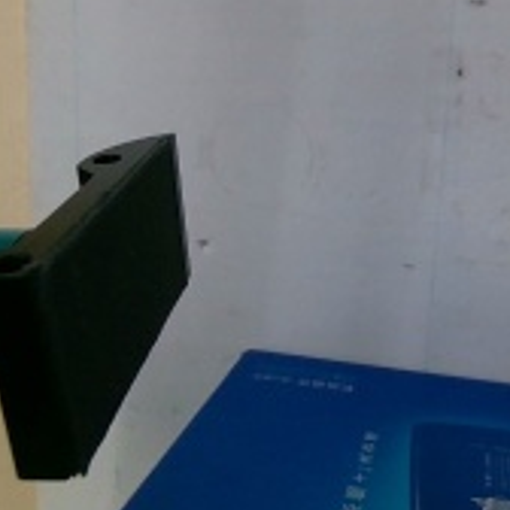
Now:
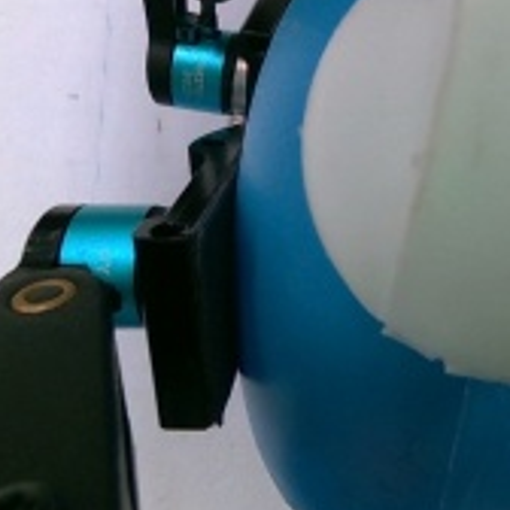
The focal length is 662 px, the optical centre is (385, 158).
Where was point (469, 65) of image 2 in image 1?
out of view
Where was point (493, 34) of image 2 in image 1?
out of view
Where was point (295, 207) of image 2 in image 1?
out of view
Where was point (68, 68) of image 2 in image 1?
out of view
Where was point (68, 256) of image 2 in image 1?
on the gripper
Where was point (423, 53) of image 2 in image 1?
out of view
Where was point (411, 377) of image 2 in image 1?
out of view
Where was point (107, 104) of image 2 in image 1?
out of view
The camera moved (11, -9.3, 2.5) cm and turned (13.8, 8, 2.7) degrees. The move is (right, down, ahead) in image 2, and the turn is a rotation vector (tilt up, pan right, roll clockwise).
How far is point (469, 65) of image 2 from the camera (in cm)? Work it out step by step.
Same point in image 1: out of view, so can't triangulate
Estimated depth ≈ 5.8 cm
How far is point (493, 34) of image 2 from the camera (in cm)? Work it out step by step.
Same point in image 1: out of view, so can't triangulate
Estimated depth ≈ 5.7 cm
